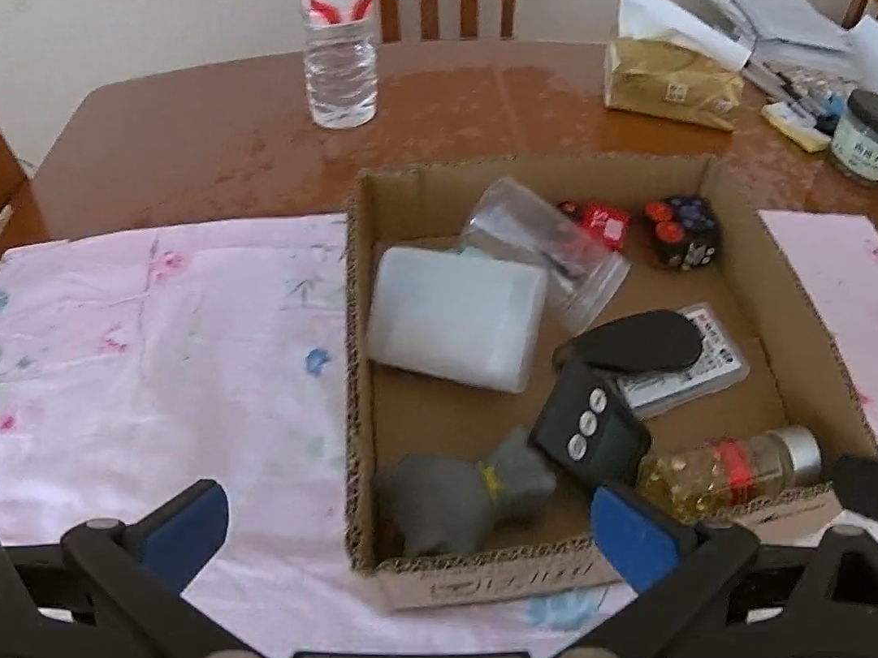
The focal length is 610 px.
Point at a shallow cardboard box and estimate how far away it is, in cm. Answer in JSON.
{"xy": [357, 368], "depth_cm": 27.5}
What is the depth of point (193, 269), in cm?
41.2
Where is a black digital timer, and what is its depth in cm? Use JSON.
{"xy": [589, 425], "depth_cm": 27.6}
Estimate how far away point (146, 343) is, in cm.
37.3
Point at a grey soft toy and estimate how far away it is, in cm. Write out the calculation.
Pixel: (459, 490)
Edge pixels: (386, 518), (556, 474)
Apparent size = √((556 - 386)² + (518 - 474)²) = 176 px
True size ≈ 7.7 cm
Depth = focal length · true size / apparent size = 610 · 7.7 / 176 = 26.7 cm
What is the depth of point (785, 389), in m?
0.31
